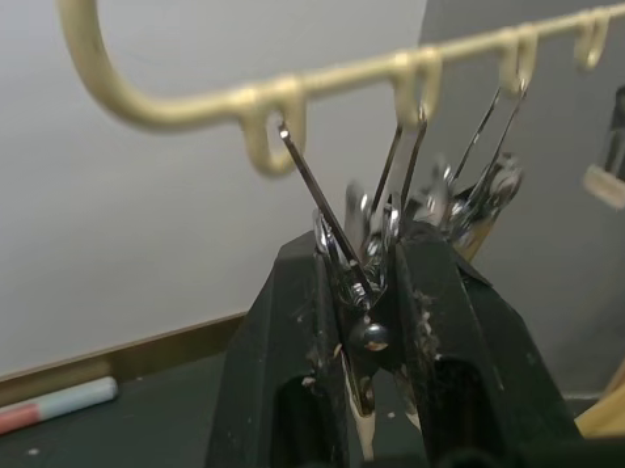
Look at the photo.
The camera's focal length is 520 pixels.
From this vantage point, how far off is point (49, 379)? Give it in centimeters. Roughly is fine. Digits only.
Answer: 96
From this vantage point, how far off is point (392, 358)? Give it in centimeters. Roughly is fine. Digits only.
Answer: 9
From this vantage point, how far off is point (607, 424)? Give it in centimeters. Roughly is fine. Digits only.
Answer: 38
From this vantage point, how far off is point (505, 41)? Give it in centimeters. Roughly is fine. Digits only.
Answer: 13
